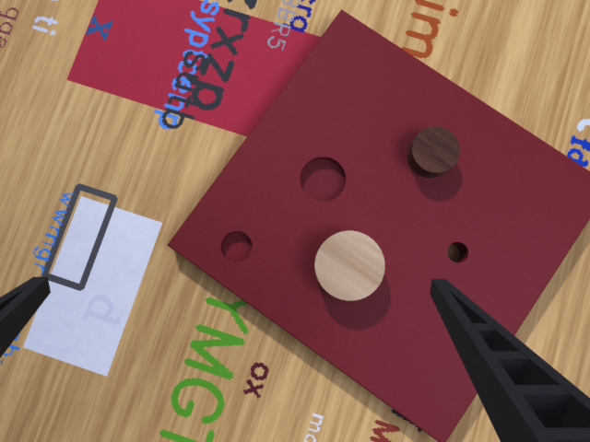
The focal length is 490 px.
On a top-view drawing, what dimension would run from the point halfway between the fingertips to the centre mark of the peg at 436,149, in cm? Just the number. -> 9
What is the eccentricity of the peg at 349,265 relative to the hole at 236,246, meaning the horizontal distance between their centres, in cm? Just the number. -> 5
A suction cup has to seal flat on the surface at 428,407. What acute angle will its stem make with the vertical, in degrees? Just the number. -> 0
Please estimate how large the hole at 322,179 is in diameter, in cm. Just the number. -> 2
